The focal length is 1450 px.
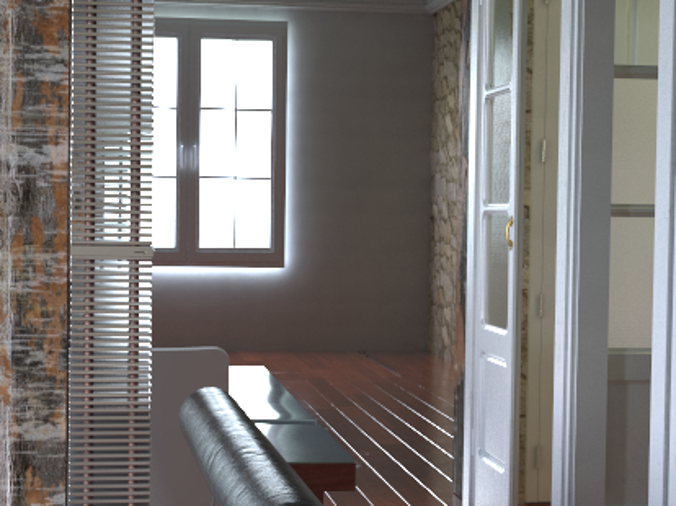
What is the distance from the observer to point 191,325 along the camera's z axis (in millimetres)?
11714

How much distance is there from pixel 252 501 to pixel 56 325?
1.41 m

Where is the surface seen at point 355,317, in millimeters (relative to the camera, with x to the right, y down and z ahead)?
(141, 533, 11925)

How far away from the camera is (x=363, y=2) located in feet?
38.7

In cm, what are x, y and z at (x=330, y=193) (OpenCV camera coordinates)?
(-6, -49, 1186)

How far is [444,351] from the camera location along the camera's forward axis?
11442mm

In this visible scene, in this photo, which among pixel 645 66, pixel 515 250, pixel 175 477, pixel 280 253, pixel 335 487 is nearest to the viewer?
pixel 175 477

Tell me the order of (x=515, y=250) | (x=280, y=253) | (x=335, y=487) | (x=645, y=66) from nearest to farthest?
(x=335, y=487) → (x=645, y=66) → (x=515, y=250) → (x=280, y=253)

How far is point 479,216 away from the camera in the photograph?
5.50 m

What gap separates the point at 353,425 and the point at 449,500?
2025 mm

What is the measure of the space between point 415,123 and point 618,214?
7499 mm

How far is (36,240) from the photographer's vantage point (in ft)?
6.55

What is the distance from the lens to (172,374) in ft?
7.83

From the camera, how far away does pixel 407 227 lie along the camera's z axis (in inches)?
471

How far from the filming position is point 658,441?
3.65 meters

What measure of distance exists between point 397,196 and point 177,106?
1954 mm

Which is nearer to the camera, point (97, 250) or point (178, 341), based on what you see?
point (97, 250)

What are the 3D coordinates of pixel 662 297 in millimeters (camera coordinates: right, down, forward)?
(815, 113, 3640)

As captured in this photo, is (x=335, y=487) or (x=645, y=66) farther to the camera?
(x=645, y=66)

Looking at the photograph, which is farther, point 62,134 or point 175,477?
point 175,477

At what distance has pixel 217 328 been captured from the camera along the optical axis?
38.5 feet

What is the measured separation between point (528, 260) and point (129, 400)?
383 centimetres

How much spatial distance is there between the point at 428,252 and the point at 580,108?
7625mm
